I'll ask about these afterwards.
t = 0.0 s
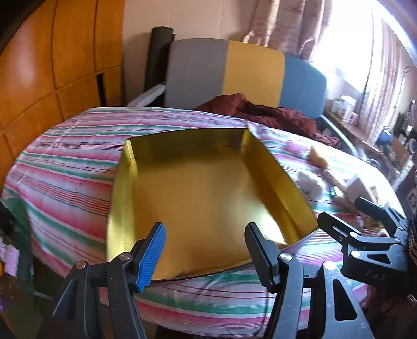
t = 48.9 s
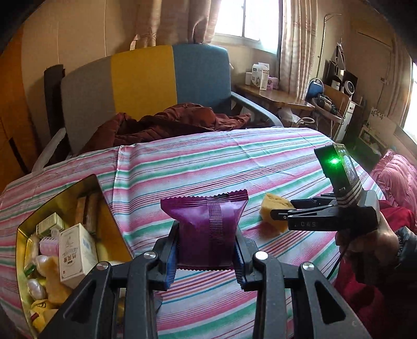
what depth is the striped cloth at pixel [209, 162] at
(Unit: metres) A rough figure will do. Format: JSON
{"result_m": 0.40}
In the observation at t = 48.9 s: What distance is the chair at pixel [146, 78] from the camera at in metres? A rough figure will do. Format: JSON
{"result_m": 0.74}
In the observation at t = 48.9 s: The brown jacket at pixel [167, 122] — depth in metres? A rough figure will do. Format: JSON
{"result_m": 0.55}
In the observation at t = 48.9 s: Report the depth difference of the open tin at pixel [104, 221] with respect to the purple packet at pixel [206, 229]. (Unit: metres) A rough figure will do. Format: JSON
{"result_m": 0.17}
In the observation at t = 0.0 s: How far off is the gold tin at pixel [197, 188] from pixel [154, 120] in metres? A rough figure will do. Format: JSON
{"result_m": 0.31}
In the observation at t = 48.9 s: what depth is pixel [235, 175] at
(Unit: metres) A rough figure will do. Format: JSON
{"result_m": 0.37}
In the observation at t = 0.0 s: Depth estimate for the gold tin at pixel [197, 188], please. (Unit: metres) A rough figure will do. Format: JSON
{"result_m": 0.28}
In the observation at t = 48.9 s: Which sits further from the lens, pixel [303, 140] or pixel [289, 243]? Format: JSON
{"result": "pixel [303, 140]"}
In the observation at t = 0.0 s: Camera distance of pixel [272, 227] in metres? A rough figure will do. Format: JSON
{"result_m": 0.24}
